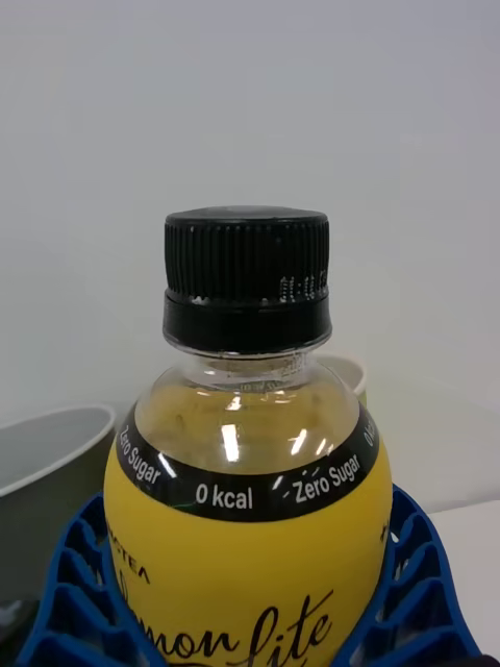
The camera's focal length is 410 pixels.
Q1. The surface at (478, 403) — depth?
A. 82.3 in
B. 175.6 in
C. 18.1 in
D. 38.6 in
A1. C

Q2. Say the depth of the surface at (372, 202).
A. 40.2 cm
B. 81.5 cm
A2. A

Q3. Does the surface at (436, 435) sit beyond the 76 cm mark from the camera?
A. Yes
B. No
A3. B

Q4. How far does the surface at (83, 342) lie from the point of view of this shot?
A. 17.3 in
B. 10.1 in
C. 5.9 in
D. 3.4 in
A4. A

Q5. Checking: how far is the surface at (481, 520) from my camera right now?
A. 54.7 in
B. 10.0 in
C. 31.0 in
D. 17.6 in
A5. D

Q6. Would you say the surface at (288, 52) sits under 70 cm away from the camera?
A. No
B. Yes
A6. B

